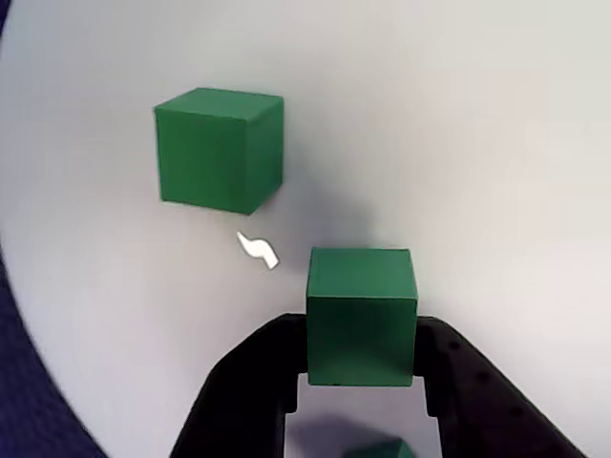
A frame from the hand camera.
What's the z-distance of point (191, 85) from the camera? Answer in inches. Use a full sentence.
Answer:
Point (191, 85) is at a depth of 4.4 inches.
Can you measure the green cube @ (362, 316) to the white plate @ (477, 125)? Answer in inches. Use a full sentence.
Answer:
The 3D distance between the green cube @ (362, 316) and the white plate @ (477, 125) comes to 1.8 inches.
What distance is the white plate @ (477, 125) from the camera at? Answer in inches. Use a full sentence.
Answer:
From the viewpoint of this photo, the white plate @ (477, 125) is 4.1 inches away.
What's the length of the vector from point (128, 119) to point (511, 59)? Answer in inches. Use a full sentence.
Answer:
Between point (128, 119) and point (511, 59), the distance is 3.5 inches.
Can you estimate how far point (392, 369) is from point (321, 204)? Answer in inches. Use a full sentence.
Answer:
In the real scene, point (321, 204) and point (392, 369) are separated by 1.6 inches, point to point.
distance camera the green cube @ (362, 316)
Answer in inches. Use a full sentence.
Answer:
From where the picture was taken, the green cube @ (362, 316) is about 3.9 inches away.
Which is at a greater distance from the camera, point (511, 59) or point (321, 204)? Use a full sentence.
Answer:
Ranking point (511, 59) and point (321, 204) by depth, the farther comes out as point (321, 204).
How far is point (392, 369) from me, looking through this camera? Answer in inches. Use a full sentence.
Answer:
Point (392, 369) lies at roughly 4.0 inches from the camera.
